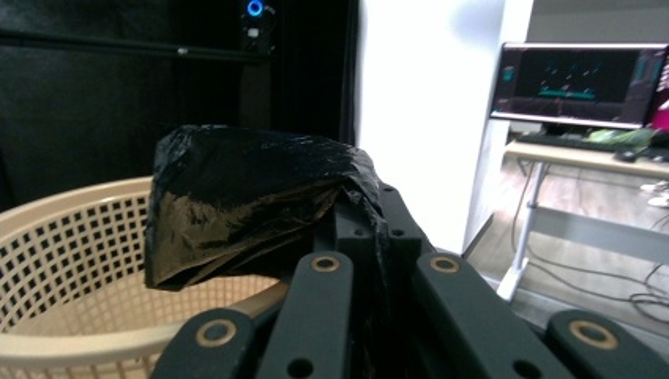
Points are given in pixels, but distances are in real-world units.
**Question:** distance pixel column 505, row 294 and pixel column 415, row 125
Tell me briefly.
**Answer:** That's roughly 92 cm.

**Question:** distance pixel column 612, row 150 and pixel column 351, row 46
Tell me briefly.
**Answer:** That's roughly 114 cm.

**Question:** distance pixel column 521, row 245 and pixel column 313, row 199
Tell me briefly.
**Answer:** That's roughly 194 cm.

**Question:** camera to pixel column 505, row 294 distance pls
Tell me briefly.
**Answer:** Close to 159 cm.

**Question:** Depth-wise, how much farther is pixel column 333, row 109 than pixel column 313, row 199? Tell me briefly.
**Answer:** 145 cm behind.

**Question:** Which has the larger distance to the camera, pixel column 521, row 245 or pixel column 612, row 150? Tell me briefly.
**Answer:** Pixel column 521, row 245, it's more distant.

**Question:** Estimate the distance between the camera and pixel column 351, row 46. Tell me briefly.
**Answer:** Somewhere near 147 cm.

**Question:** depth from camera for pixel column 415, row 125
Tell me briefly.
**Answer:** Roughly 178 cm from the viewpoint.

